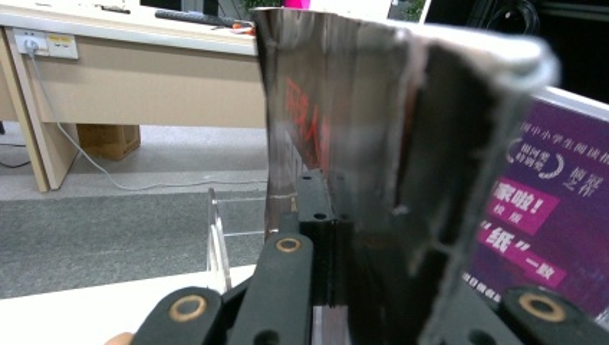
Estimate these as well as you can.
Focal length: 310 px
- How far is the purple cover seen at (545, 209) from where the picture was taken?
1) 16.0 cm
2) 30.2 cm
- 1
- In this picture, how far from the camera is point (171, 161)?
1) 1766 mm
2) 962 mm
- 1
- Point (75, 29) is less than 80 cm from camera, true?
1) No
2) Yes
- 1
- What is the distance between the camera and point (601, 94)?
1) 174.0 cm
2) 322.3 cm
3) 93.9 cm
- 3
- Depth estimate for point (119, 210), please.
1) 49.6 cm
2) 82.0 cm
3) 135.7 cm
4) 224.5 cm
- 3
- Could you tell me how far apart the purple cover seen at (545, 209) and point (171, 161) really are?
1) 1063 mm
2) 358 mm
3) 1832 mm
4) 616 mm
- 3
